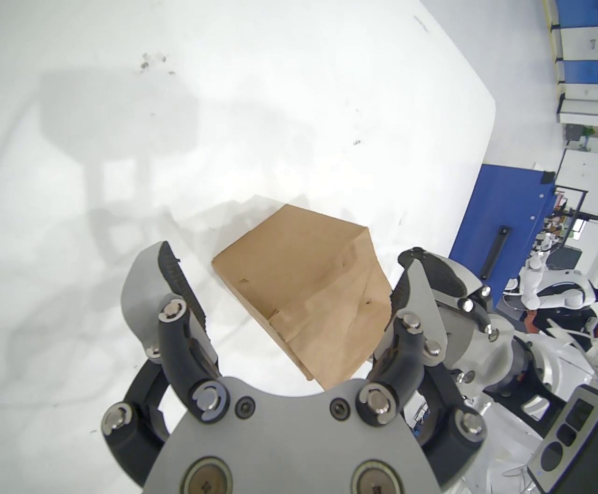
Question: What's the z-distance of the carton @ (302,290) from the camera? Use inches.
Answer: I'd say 4.7 in.

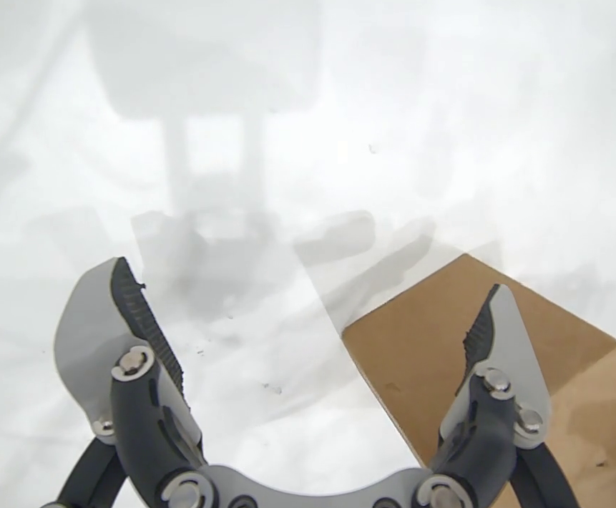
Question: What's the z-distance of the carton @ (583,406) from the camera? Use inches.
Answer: I'd say 4.4 in.

